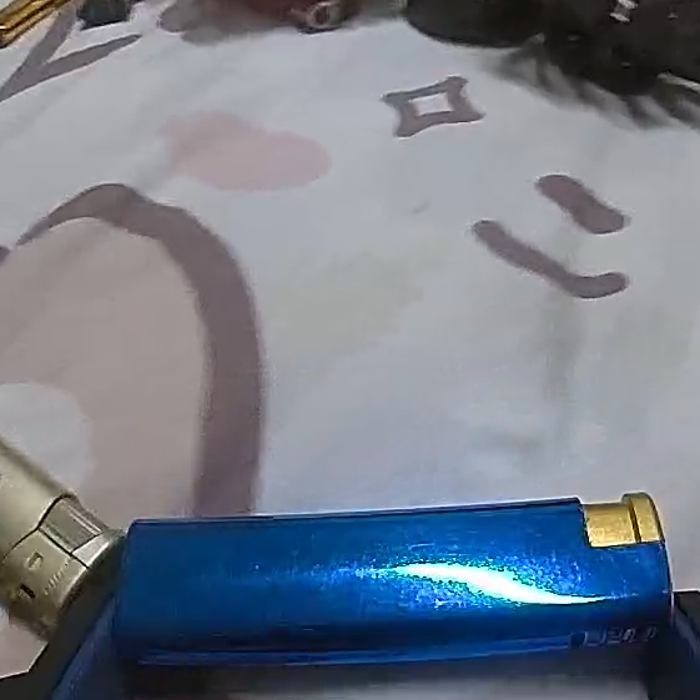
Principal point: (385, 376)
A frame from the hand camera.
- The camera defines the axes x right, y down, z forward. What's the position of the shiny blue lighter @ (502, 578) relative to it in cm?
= [1.5, 2.5, 10.5]
